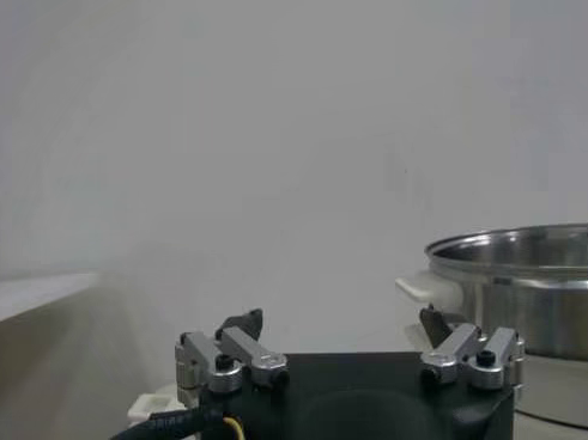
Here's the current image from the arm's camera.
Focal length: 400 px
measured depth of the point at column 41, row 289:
54.5 cm.
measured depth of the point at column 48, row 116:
66.5 cm.
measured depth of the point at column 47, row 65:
65.9 cm.
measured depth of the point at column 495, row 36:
64.5 cm.
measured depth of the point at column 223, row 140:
66.3 cm.
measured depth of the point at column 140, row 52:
65.6 cm.
